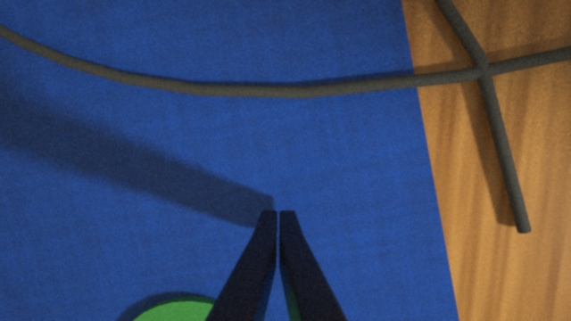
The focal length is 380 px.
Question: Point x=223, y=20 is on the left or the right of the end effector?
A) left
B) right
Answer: A

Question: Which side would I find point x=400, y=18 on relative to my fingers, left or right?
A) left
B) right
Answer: B

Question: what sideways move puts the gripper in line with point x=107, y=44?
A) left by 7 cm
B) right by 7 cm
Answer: A

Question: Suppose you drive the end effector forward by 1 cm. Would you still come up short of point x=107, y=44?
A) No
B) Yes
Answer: B

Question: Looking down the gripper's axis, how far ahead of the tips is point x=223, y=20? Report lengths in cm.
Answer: 2 cm

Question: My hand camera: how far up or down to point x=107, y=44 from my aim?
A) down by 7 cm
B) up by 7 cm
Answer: B

